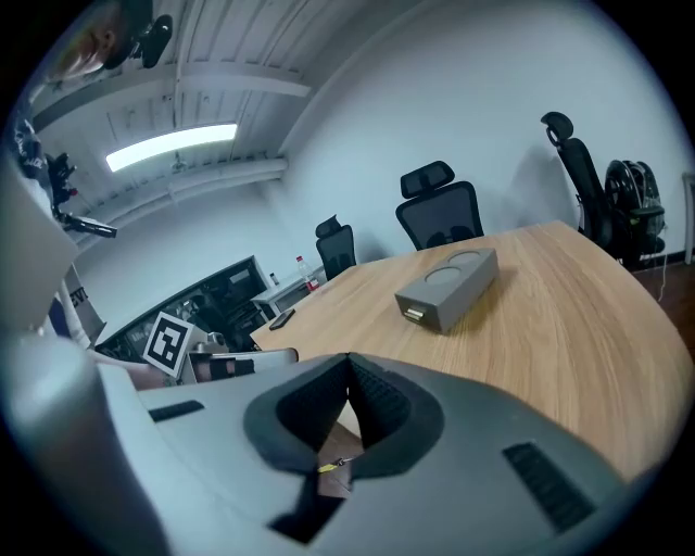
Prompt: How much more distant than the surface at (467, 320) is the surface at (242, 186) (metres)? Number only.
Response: 2.12

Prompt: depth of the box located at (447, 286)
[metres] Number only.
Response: 0.28

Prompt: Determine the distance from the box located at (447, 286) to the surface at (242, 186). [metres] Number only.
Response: 3.31

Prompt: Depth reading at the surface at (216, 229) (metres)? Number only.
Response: 2.14

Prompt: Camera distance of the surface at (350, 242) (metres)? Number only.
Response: 1.58

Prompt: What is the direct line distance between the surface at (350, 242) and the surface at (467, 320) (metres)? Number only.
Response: 1.39

